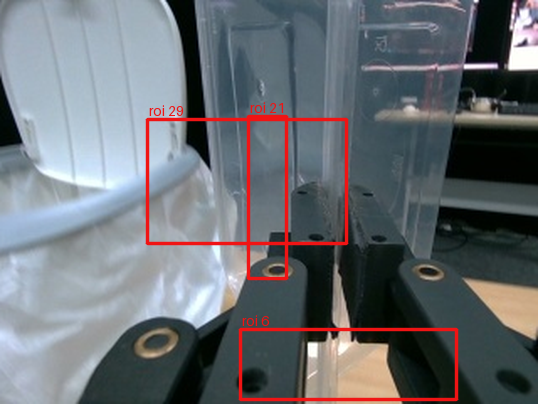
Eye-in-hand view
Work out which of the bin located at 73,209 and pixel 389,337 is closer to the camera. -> Comparing the bin located at 73,209 with pixel 389,337, the nearer to the camera is pixel 389,337.
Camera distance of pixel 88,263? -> The distance between the lens and pixel 88,263 is 7.3 inches.
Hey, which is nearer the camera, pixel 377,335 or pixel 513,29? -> Between pixel 377,335 and pixel 513,29, the one that comes first in depth is pixel 377,335.
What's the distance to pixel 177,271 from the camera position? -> The camera is separated from pixel 177,271 by 9.4 inches.
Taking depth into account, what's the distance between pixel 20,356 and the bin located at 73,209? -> A straight line from pixel 20,356 to the bin located at 73,209 would be 2.6 inches long.
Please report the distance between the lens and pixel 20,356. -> The camera is separated from pixel 20,356 by 6.6 inches.
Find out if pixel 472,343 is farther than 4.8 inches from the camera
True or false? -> False.
